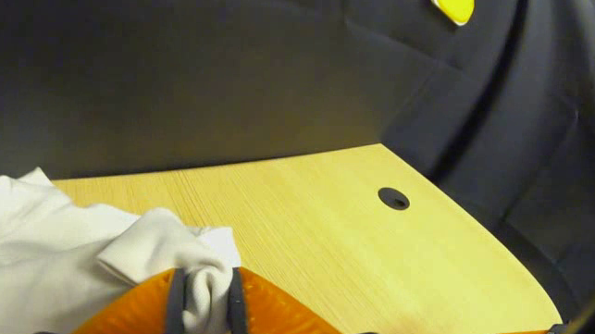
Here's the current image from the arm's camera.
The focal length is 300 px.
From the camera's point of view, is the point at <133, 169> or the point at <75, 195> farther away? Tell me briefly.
The point at <133, 169> is further.
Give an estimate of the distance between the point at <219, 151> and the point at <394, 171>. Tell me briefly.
About 31.3cm.
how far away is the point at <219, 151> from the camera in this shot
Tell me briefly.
It's 31.5cm away.
